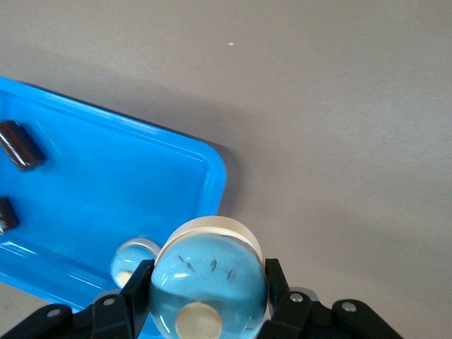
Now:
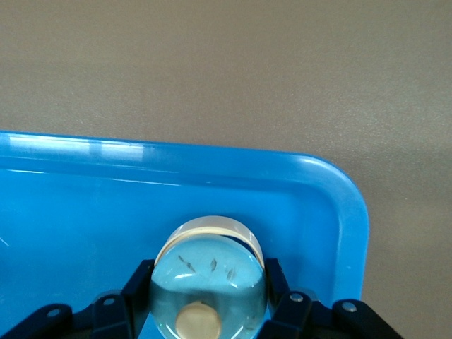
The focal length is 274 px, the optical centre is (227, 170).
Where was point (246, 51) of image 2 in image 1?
[195, 82]
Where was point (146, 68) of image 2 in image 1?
[145, 79]
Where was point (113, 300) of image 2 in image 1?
on the gripper
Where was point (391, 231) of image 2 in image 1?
[249, 191]
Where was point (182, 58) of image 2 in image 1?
[164, 79]
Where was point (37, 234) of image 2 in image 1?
[77, 152]
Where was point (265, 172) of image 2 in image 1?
[183, 146]
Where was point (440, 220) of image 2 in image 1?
[274, 191]
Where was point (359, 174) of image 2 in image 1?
[239, 158]
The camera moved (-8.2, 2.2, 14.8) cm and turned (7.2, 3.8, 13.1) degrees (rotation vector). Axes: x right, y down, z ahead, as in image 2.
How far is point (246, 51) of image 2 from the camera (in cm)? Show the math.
Match in image 1: (195, 82)
Lens distortion: small
With the camera's turn undone = (195, 82) rotated by (-7.2, -3.8, -13.1) degrees = (163, 129)
Disparity in x = 163 - 246 = -83 px
Pixels from centre = 163 - 227 = -64 px
Depth = (focal length × move right - pixels from centre × move ahead) / disparity = (274 × (-8.2) - (-64) × 14.8) / (-83) = (-2246.8 - (-947.2)) / (-83) = -1299.6 / (-83) = 15.7 cm
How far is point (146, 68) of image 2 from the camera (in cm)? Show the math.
Match in image 1: (145, 79)
Lens distortion: small
With the camera's turn undone = (145, 79) rotated by (-7.2, -3.8, -13.1) degrees = (113, 137)
Disparity in y = 137 - 68 = 69 px
Pixels from centre = 137 - 170 = -33 px
Depth = (focal length × move down - pixels from centre × move ahead) / disparity = (274 × 2.2 - (-33) × 14.8) / 69 = (602.8 - (-488.4)) / 69 = 1091.2 / 69 = 15.8 cm
